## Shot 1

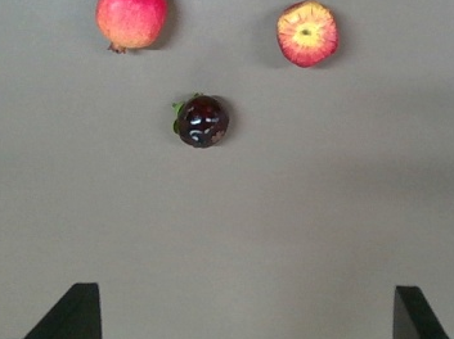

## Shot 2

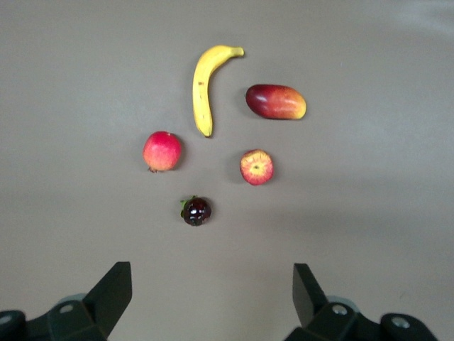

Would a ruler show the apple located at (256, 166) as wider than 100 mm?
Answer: no
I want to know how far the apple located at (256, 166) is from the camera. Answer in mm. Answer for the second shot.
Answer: 533
